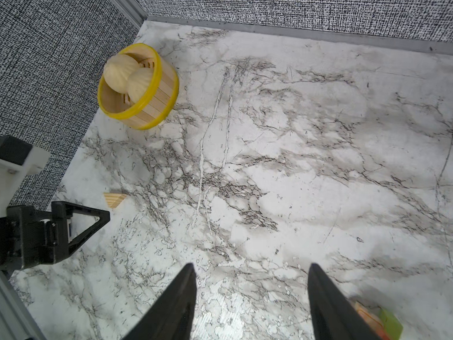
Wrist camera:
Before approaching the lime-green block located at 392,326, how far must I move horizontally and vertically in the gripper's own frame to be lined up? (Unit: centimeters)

Right by 15.3 centimeters, then down by 15.8 centimeters

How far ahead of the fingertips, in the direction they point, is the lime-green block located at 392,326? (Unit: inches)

2.1 inches

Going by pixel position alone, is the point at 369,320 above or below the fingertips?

Below

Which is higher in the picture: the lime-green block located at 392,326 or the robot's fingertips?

The robot's fingertips

